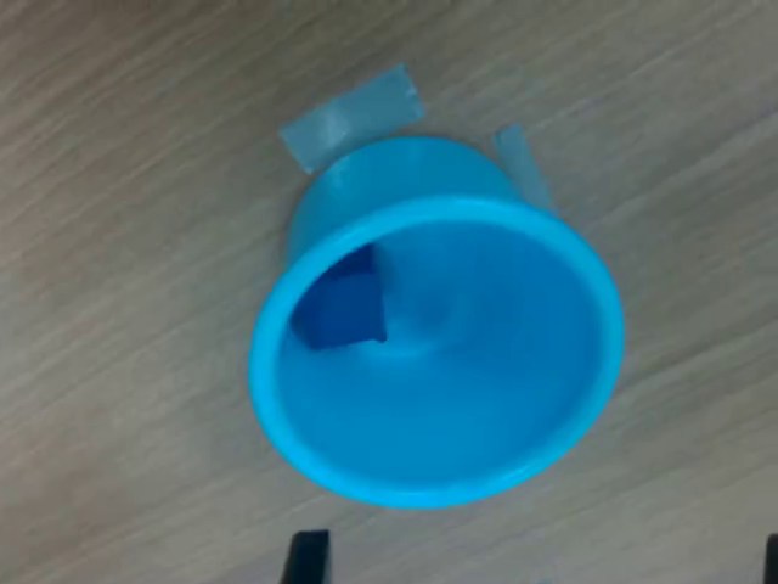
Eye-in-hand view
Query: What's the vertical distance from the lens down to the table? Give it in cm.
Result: 23.2
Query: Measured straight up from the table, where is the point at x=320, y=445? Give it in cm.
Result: 6.7
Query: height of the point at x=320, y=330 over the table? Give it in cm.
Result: 3.2
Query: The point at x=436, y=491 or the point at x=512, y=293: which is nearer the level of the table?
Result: point at x=512, y=293
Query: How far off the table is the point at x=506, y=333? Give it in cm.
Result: 2.6
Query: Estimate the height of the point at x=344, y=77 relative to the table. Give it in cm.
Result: 0.0
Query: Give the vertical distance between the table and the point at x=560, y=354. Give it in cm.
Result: 5.7
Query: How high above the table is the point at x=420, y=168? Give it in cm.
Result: 3.7
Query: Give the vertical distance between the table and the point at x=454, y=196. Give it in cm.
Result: 7.1
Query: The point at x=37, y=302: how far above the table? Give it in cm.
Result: 0.0
